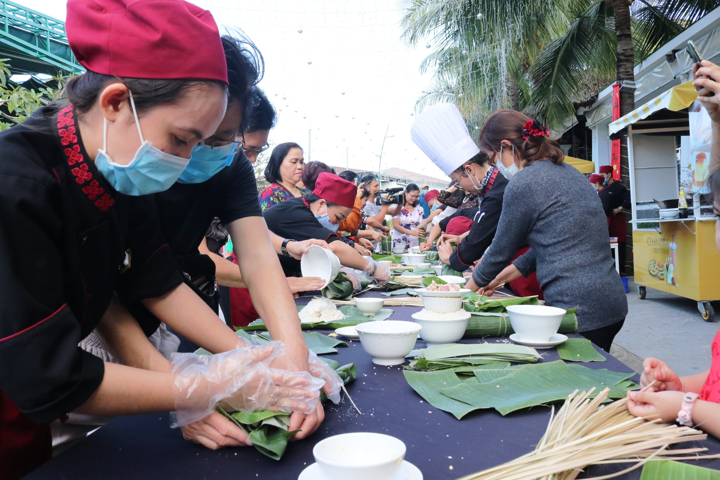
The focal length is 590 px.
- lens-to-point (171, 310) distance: 102.2 cm
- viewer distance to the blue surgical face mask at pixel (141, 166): 87.8 cm
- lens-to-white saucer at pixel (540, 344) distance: 119.9 cm
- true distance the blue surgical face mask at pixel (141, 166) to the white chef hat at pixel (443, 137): 182.8 cm
